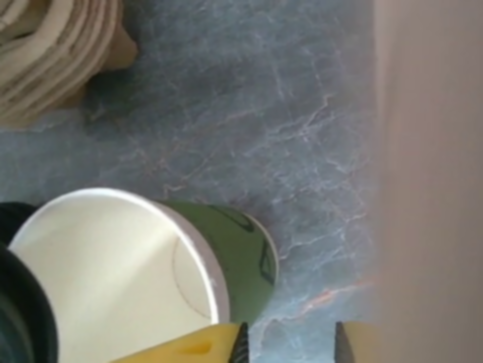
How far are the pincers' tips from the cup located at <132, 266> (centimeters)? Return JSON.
{"answer_cm": 16.0}
